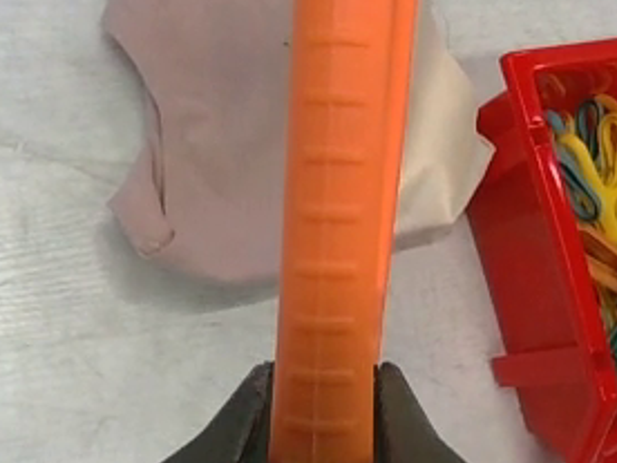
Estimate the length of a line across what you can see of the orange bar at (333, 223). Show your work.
Physical span ≈ 1.2 cm
Edges: (283, 220), (392, 228)
Span in the image = √((392 − 283)² + (228 − 220)²) = 109 px
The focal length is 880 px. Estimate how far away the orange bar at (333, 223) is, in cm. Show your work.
Distance from the camera = focal length × physical span ÷ span in the image = 880 × 1.2 ÷ 109 = 9.7 cm
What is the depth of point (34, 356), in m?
0.333
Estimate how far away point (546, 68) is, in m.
0.346
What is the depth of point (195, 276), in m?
0.359
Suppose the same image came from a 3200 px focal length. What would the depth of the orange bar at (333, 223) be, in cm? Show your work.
Distance from the camera = focal length × physical span ÷ span in the image = 3200 × 1.2 ÷ 109 = 35.2 cm
